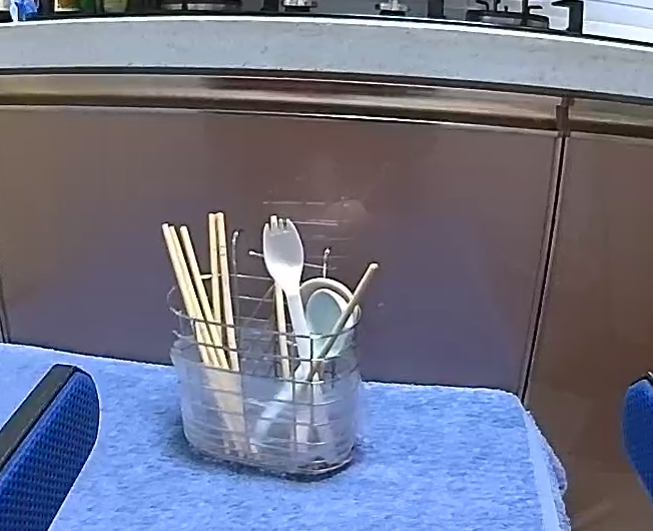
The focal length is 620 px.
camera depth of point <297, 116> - 20 in
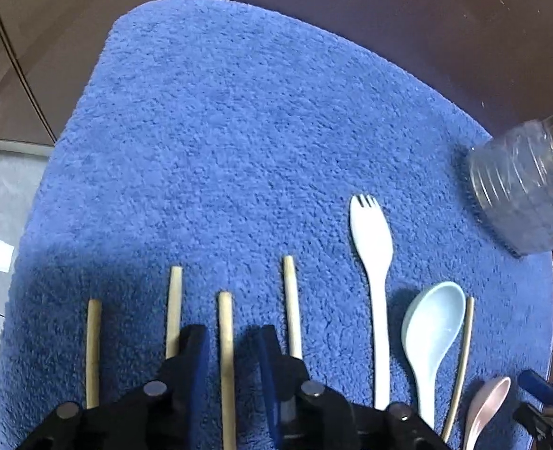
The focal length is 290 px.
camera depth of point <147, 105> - 5 in
